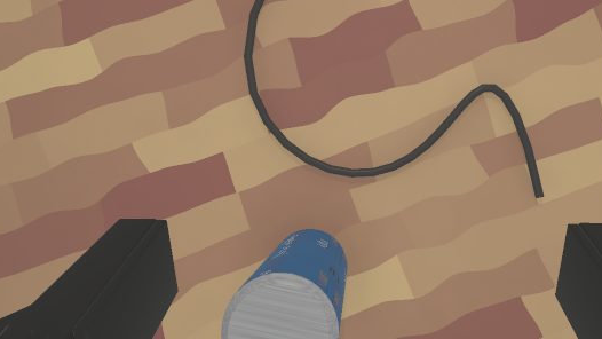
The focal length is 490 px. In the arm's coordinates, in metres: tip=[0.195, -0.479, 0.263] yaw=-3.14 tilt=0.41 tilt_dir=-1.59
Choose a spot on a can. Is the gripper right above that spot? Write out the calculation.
Can: pixel (292, 292)
Going straight down, the gripper lands at: (363, 187)
Gap right in the picture: about -0.032 m
Gap up in the picture: about -0.037 m
Picture right, in the arm's axes = (cos(yaw), sin(yaw)) = (cos(-3.14), sin(-3.14)) = (-1.000, -0.002)
Picture up, in the arm's axes = (-sin(yaw), cos(yaw)) = (0.002, -1.000)
Move = gap right * picture right + gap up * picture up = -0.032 * (-1.000, -0.002) + (-0.037) * (0.002, -1.000) = (0.032, 0.037) m
Goal = tip + move = (0.195, -0.479) + (0.032, 0.037) = (0.227, -0.442) m
Length of the move = sqrt(0.032^2 + 0.037^2) = 0.049 m
Lined up (within 0.02 m)? 0.049 >= 0.02, so no
